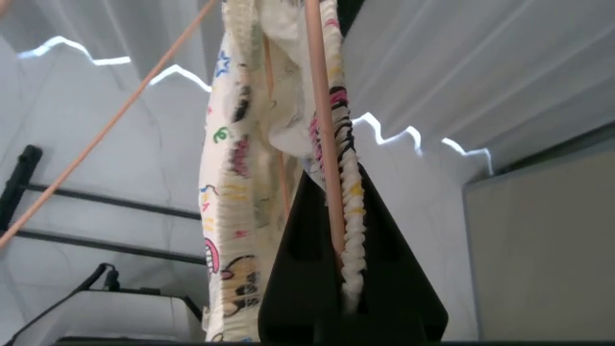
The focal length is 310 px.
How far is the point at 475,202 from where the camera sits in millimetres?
1325

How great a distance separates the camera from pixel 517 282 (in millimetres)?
1100

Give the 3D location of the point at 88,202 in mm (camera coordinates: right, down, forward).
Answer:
(-705, 98, 1002)

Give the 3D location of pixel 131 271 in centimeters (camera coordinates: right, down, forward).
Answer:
(-55.2, 31.5, 97.5)

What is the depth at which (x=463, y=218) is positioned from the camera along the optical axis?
133.4 cm

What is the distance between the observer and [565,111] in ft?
3.689

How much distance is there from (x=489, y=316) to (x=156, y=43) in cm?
156.3

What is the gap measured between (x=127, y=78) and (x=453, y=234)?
1433 mm

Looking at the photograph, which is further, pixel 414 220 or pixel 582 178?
pixel 414 220

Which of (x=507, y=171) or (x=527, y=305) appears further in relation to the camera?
(x=507, y=171)

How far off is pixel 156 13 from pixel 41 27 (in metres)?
0.449

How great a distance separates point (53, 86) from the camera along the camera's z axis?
1081 millimetres

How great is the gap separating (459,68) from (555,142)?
50.4 centimetres

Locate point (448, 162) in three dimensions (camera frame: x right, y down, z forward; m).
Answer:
(0.641, -0.042, 1.391)

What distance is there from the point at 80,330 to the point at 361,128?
3.707 feet

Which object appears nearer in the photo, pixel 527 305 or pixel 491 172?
pixel 527 305

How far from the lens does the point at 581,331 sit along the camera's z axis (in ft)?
2.986

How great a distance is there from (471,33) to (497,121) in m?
0.558

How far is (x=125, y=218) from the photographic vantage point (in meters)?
1.014

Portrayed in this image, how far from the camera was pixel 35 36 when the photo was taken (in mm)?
1054

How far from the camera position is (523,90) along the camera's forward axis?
1082 millimetres
